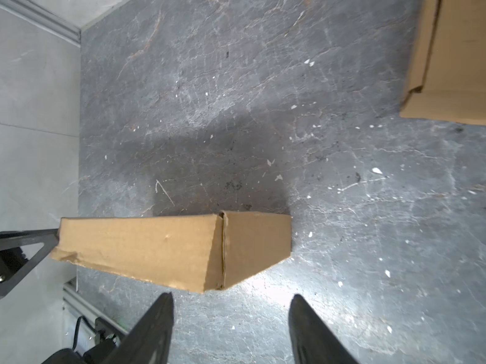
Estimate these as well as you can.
Projected onto the approach axis, the distance from the fingertips to the box at pixel (x=193, y=253) comes to 4.8 centimeters.
To center on the box at pixel (x=193, y=253), the arm must translate left.
